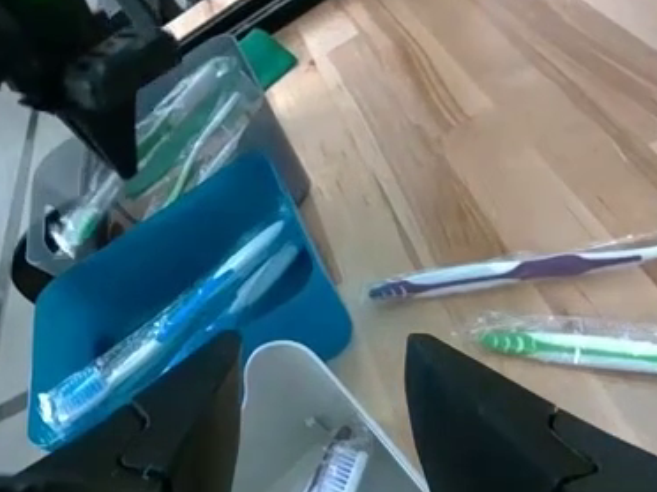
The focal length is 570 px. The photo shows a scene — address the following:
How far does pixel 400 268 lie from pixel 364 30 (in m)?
0.27

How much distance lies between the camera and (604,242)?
298mm

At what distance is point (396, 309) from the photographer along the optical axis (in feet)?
1.08

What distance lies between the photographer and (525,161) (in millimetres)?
350

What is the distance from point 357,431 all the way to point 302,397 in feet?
0.10

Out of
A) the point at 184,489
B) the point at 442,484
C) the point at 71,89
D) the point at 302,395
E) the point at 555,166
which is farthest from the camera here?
the point at 555,166

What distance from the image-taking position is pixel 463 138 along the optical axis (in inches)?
15.08

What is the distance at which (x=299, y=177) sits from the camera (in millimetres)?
415

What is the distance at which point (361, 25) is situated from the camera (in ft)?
1.71

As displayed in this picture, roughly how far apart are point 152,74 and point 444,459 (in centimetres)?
26.1

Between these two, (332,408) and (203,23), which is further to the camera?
(203,23)

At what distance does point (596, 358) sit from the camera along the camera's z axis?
0.858 feet

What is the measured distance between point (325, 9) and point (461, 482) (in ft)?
1.82

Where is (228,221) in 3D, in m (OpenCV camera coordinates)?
(-0.067, -0.016, 0.379)

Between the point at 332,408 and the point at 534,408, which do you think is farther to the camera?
the point at 332,408

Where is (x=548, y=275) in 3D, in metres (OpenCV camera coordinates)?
(0.111, 0.016, 0.300)

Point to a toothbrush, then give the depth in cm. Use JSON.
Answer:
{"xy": [324, 482], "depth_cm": 25.1}

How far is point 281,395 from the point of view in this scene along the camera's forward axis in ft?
0.85
